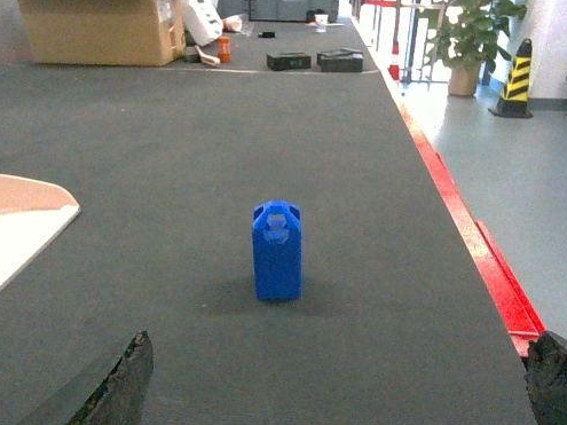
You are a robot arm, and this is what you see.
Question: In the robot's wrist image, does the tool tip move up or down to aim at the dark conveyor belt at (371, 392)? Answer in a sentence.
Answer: Go down.

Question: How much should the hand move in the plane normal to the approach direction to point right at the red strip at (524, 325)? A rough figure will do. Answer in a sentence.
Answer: Move the gripper 20 centimeters right and 21 centimeters down.

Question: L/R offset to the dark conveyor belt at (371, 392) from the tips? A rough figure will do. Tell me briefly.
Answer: 5 centimeters right, roughly.

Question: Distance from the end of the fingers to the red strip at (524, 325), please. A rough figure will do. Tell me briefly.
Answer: Looks like 39 centimeters.

